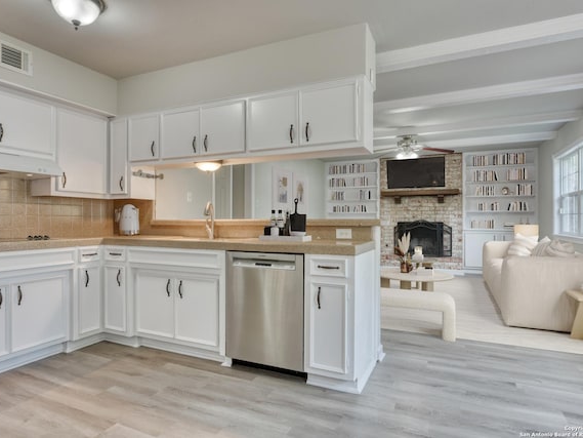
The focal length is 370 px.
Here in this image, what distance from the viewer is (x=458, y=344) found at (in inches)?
137

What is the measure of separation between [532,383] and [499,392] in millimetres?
352

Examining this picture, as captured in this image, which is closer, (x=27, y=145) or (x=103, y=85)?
(x=27, y=145)

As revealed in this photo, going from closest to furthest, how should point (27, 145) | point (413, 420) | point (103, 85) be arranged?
point (413, 420) → point (27, 145) → point (103, 85)

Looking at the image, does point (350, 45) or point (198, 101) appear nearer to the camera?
point (350, 45)

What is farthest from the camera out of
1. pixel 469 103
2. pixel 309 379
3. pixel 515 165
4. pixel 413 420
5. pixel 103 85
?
pixel 515 165

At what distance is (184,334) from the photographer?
3044mm

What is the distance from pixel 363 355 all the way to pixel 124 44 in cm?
312

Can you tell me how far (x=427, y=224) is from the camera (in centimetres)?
859

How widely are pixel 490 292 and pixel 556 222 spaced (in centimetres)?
207

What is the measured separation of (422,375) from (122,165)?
3.30 metres

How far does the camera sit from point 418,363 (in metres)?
2.99

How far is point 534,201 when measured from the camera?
7908 millimetres

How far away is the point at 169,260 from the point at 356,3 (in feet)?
7.82

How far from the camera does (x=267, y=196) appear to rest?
422 cm

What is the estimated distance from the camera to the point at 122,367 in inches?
111

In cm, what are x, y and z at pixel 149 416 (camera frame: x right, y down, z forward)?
(-82, 113, 212)

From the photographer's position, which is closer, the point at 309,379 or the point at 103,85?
the point at 309,379

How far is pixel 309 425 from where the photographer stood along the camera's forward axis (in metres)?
2.06

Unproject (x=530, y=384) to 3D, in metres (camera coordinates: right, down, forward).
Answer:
(1.65, 1.14, 2.64)

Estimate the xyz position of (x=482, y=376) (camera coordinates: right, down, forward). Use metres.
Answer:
(1.37, 1.14, 2.75)

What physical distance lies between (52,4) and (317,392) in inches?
120

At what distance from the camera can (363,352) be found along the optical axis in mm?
2617
